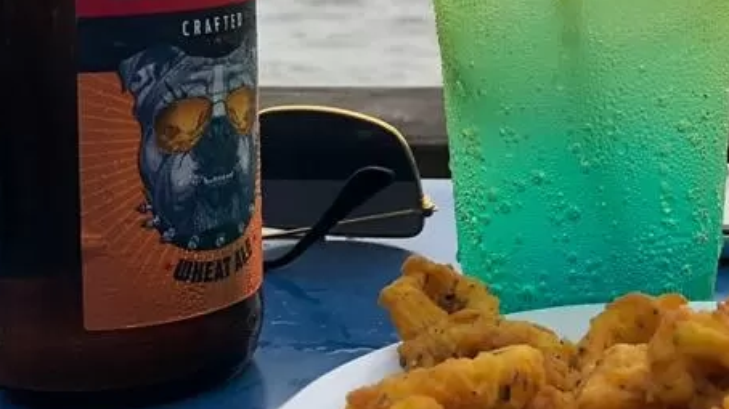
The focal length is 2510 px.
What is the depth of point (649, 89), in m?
0.556
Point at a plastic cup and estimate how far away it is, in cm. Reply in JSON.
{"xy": [588, 72], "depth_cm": 55.2}
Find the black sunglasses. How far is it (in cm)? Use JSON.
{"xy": [334, 180], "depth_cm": 66.0}
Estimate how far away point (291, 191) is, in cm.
66.0
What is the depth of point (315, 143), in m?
0.663
